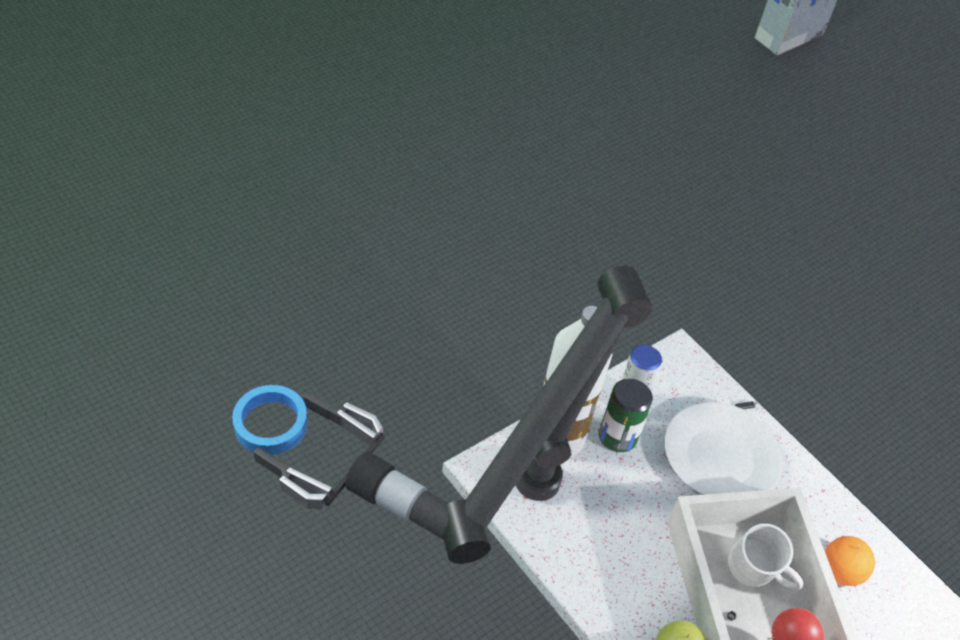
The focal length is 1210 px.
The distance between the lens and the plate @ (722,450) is 2.01 metres.
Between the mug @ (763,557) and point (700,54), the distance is 2.33 metres.
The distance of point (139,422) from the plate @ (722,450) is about 1.36 metres.
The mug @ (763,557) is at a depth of 1.86 metres.
